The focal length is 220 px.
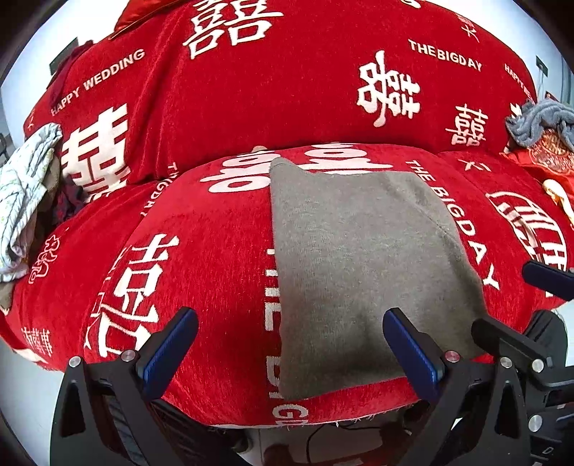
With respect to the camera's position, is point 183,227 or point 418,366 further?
point 183,227

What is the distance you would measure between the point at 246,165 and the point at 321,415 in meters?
0.48

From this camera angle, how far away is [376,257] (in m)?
0.18

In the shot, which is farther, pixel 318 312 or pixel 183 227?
pixel 183 227

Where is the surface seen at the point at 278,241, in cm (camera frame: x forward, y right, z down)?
(21.6, -1.0, -0.4)

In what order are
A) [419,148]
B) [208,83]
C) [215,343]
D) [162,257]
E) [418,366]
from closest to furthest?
[418,366] < [215,343] < [162,257] < [208,83] < [419,148]

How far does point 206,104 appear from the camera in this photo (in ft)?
1.38

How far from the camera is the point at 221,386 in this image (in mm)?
184

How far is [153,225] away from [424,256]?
1.319ft

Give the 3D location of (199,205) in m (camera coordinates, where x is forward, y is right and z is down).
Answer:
(0.357, -0.155, -0.069)

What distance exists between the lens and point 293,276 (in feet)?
0.61

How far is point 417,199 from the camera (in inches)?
9.17

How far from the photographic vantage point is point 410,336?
0.08m

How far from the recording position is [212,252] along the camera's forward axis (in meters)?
0.27

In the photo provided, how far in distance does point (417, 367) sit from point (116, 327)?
0.996ft

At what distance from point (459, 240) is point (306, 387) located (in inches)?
7.83

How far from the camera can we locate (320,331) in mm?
151

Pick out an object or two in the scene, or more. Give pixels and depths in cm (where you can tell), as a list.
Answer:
- blue-grey cloth (538, 122)
- red embroidered cushion (545, 158)
- red sofa seat (201, 258): 26.5 cm
- grey knit garment (362, 265): 17.8 cm
